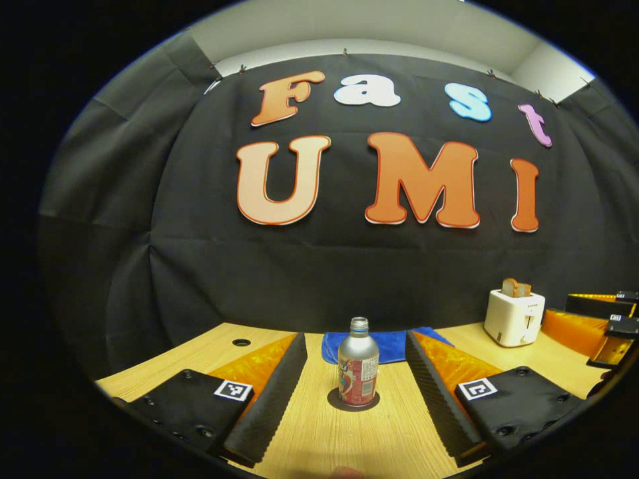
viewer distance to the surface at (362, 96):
23.6 in
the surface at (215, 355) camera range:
15.9 in
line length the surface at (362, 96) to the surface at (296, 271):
28.3 in
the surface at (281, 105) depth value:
26.0 in
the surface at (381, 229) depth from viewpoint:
22.1 in
